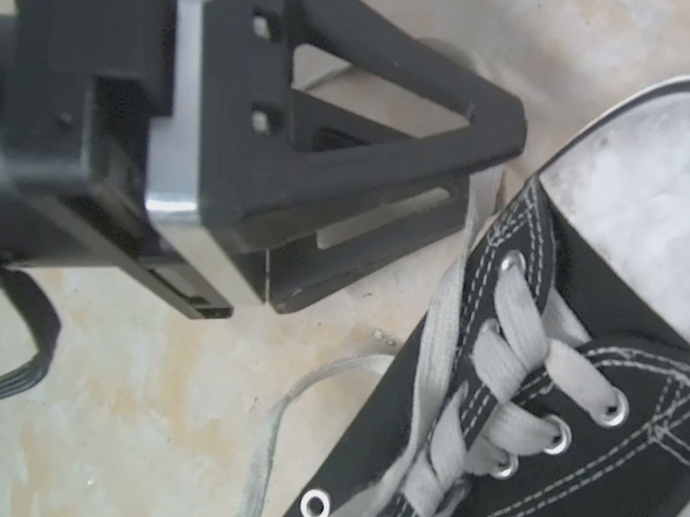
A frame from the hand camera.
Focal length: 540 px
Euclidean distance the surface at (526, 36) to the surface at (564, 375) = 12 cm
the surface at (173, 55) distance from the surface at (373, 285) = 10 cm
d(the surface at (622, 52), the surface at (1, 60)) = 16 cm
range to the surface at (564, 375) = 12 cm
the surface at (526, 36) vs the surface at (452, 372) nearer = The surface at (452, 372)
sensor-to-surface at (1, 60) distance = 14 cm
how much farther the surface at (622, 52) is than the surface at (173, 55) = 3 cm
